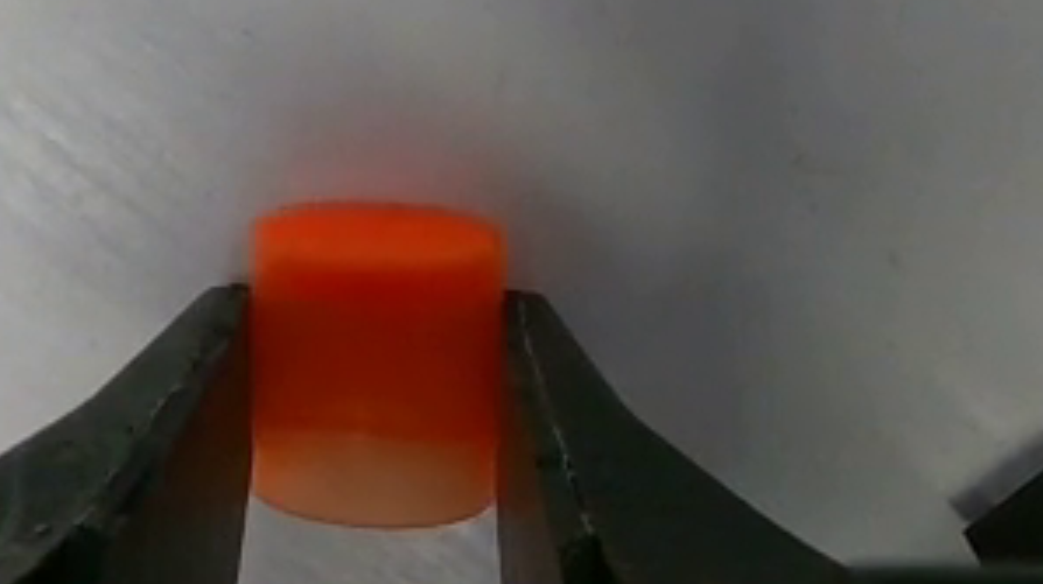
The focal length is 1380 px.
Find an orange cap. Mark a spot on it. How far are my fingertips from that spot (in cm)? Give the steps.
Where the fingertips would meet: at (372, 327), depth ≈ 14.9 cm
Orange cap: at (376, 316), depth ≈ 13.9 cm
Ahead = object depth − fingertip depth = 13.9 − 14.9 = -1.0 cm
Right of the fingertips ≈ 0.1 cm
Down from the fingertips ≈ -0.2 cm
Total distance = √(ahead² + right² + down²) = √((-1.0)² + 0.1² + (-0.2)²) = 1.0 cm
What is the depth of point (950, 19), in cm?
13.6
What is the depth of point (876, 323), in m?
0.148
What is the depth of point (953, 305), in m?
0.147
